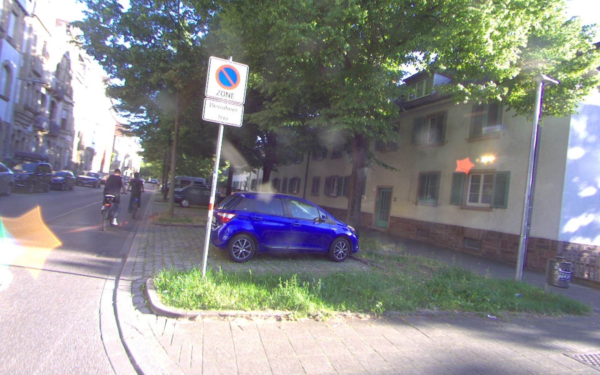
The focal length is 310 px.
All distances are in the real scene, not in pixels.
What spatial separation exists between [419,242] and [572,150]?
22.1 ft

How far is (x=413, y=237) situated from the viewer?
49.9 ft

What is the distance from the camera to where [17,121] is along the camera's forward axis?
24.1 metres

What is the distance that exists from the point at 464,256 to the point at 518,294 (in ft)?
20.5

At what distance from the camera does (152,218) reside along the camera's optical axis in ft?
44.4

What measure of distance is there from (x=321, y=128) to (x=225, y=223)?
3893mm

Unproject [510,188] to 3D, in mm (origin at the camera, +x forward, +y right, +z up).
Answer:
(11348, 7682, 259)

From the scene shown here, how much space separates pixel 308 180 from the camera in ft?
86.8

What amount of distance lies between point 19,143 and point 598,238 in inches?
1385

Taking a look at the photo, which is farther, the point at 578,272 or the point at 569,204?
the point at 569,204

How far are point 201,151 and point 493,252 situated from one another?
2244 cm

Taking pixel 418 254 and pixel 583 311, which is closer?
pixel 583 311

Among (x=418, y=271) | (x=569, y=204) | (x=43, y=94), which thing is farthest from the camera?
(x=43, y=94)

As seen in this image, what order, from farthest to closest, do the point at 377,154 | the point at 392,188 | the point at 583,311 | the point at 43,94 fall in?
the point at 43,94, the point at 377,154, the point at 392,188, the point at 583,311

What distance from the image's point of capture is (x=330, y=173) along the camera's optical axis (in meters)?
23.3

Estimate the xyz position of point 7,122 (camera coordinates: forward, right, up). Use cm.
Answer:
(2158, -2060, 490)

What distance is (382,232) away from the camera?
17139 mm

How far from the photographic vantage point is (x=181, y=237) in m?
9.57

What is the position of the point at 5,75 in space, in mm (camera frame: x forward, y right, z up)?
(21001, -20128, 7912)

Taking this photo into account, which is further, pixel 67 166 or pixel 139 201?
pixel 67 166

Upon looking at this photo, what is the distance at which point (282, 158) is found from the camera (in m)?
20.5

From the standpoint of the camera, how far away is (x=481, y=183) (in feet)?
41.2

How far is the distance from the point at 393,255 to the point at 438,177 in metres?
6.21
